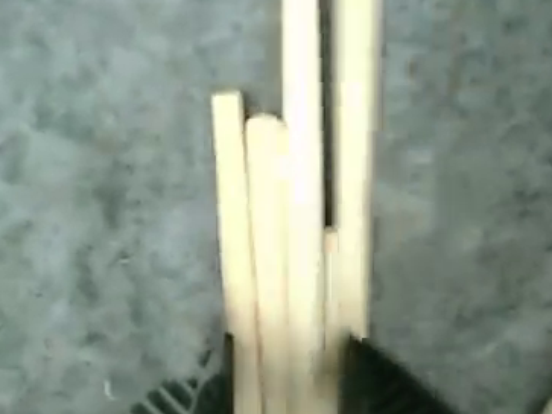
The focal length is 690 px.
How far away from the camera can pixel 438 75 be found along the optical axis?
0.12 metres

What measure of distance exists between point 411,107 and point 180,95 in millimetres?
39

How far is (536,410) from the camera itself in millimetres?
149

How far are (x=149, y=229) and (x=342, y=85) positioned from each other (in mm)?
40

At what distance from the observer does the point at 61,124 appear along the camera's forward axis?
0.11m

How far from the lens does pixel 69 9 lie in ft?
0.33

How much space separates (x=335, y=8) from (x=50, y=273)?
0.06 m

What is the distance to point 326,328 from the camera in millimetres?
126

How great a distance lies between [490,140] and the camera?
0.404ft

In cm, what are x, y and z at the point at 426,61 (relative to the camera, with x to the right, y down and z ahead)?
(2.5, -2.4, 11.6)

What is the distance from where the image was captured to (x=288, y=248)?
119mm

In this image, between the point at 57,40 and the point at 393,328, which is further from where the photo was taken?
the point at 393,328

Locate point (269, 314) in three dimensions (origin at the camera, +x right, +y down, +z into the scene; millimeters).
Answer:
(-1, 19, 122)

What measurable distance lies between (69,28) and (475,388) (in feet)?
0.34

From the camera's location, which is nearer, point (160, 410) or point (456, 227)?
point (160, 410)

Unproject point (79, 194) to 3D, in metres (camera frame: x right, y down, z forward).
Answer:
(-0.032, -0.002, 0.111)

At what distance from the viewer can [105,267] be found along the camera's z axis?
117mm

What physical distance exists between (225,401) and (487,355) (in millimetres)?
57

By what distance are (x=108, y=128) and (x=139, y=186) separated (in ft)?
0.04

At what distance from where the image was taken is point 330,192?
0.12 metres

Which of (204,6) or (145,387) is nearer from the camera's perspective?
(204,6)
